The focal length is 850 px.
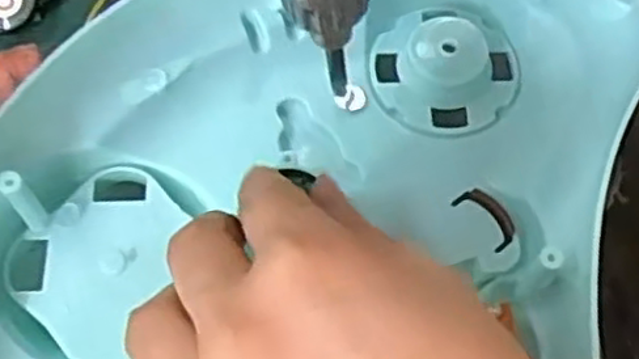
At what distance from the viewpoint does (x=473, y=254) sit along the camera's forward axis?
26.9 cm

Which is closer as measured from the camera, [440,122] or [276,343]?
[276,343]

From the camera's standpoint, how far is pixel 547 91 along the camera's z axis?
0.290 m

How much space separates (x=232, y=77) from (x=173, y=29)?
26mm

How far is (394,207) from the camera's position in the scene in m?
0.277

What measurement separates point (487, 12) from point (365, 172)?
80 mm

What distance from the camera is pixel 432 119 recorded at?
0.965 feet

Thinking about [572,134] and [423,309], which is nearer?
[423,309]

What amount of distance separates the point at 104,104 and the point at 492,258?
0.445ft

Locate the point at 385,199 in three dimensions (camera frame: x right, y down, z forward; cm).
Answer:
(2.2, 0.7, 27.8)

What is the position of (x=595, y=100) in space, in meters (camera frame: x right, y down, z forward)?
(0.092, -0.026, 0.279)

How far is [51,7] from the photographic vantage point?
14.17 inches

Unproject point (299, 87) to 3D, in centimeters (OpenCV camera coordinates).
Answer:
(-0.7, -3.3, 30.1)

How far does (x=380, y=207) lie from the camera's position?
0.277 meters

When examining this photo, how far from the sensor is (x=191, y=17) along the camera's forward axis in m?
0.287

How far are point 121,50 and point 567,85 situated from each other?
150 millimetres

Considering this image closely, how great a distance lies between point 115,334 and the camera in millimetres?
265

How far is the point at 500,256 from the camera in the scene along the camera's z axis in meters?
0.269

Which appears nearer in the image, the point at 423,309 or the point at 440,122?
the point at 423,309

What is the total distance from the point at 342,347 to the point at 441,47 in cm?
14.7

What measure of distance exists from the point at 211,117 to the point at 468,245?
0.097 meters
